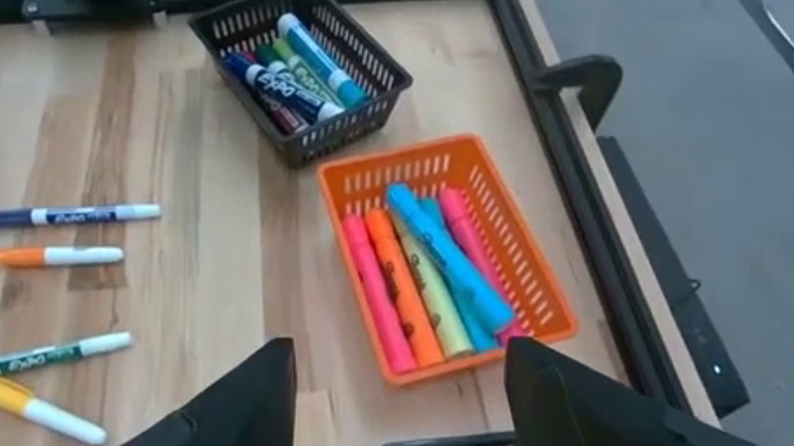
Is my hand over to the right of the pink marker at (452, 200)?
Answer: no
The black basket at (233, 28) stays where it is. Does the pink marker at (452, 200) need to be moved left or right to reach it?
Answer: left
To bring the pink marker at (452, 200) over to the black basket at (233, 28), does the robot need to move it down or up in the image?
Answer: up
